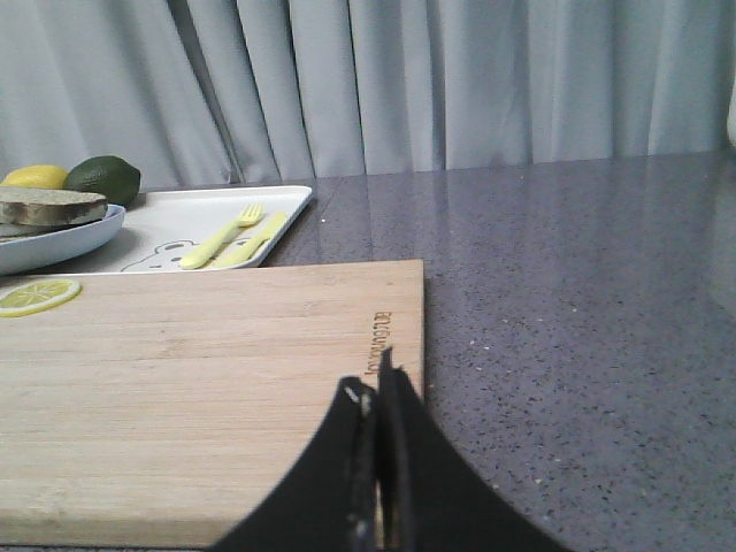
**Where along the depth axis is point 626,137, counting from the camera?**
Approx. 71.3 cm.

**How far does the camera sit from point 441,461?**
Approx. 8.0 cm.

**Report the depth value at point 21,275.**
Approx. 46.4 cm.

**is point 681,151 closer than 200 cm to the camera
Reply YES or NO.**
YES.

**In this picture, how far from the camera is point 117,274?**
Approx. 44.5 cm.

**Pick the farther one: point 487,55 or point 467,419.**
Point 487,55.

